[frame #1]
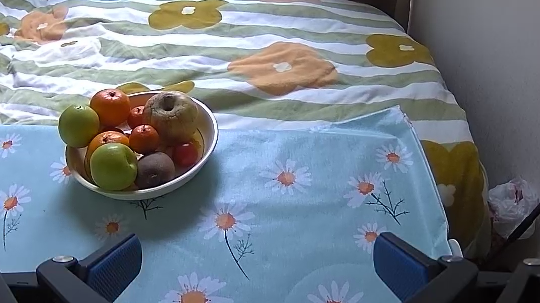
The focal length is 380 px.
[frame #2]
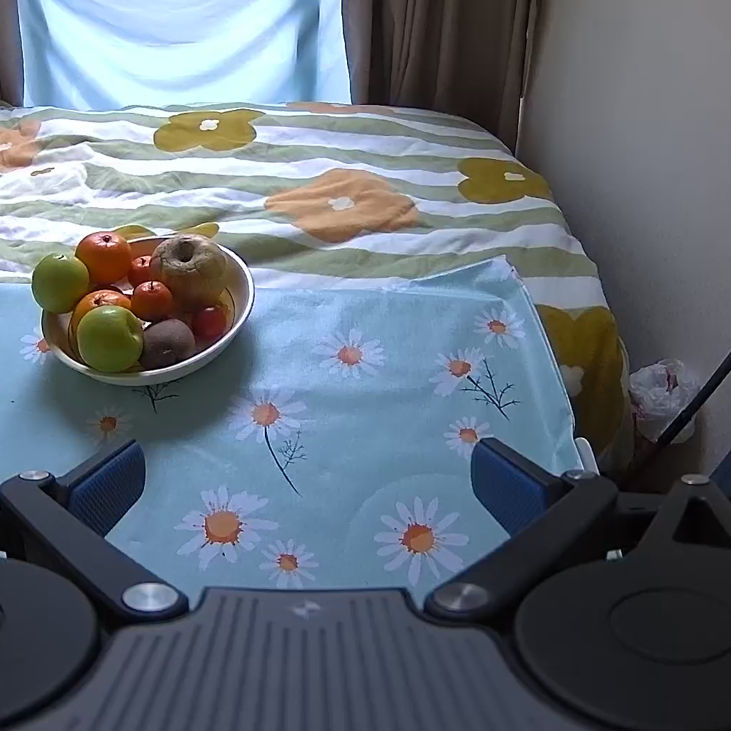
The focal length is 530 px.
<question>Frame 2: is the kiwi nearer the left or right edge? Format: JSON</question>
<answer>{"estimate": "left"}</answer>
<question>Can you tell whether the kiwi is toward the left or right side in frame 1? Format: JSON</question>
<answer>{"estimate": "left"}</answer>
